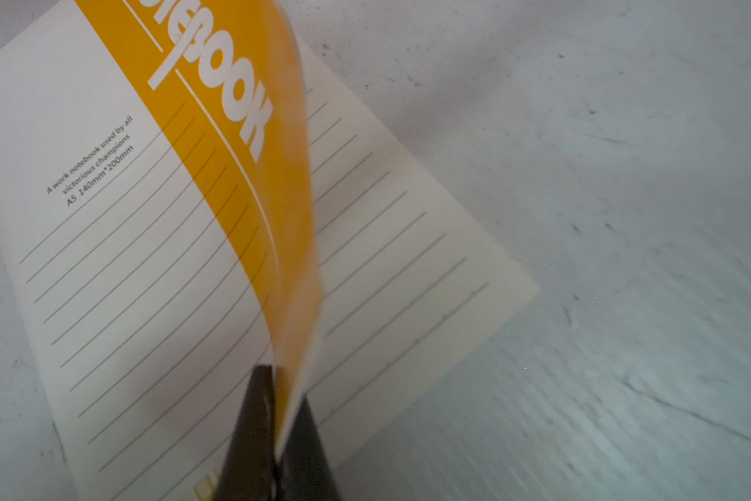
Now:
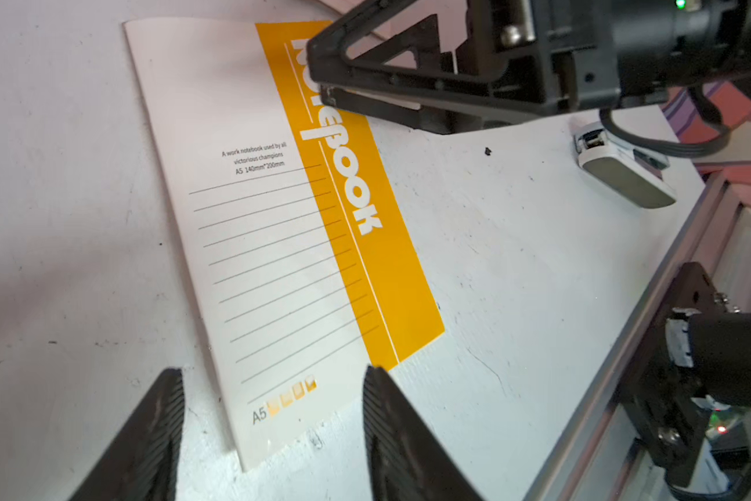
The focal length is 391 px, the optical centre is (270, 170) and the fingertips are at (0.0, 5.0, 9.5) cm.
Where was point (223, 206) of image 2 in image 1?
[61, 255]
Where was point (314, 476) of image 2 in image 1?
out of view
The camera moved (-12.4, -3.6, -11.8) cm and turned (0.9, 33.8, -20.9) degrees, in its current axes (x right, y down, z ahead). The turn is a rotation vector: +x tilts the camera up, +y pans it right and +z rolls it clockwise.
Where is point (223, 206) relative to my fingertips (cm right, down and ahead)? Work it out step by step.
Match in image 1: (61, 255)
Lens distortion: small
With the camera's turn undone = (61, 255) rotated by (-0.9, -33.8, 20.9) degrees = (-507, 119)
Disparity in x = -507 - 223 = -730 px
Pixels from centre = -507 - 270 = -777 px
Depth = (focal length * move right - pixels from centre * move ahead) / disparity = (391 * (-12.4) - (-777) * (-11.8)) / (-730) = (-4848.4 - 9168.6) / (-730) = -14017 / (-730) = 19.2 cm
Right of the camera = (x - centre x) * depth / focal length = (223 - 270) * 19.2 / 391 = -2.3 cm
Down from the camera = (y - centre y) * depth / focal length = (206 - 170) * 19.2 / 391 = 1.8 cm
Offset = (right, down, depth) - fingertips = (-2.3, 1.8, 19.2) - (0.0, 5.0, 9.5) = (-2.3, -3.2, 9.7) cm
Between the fingers? no
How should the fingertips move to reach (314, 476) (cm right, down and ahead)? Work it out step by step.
Match in image 1: out of view, so can't triangulate
Depth by eye ~ 17.7 cm
Right of the camera ~ 2.0 cm
Down from the camera ~ 13.0 cm
Offset = (right, down, depth) - fingertips = (2.0, 13.0, 17.7) - (0.0, 5.0, 9.5) = (2.0, 8.0, 8.2) cm
Between the fingers? no
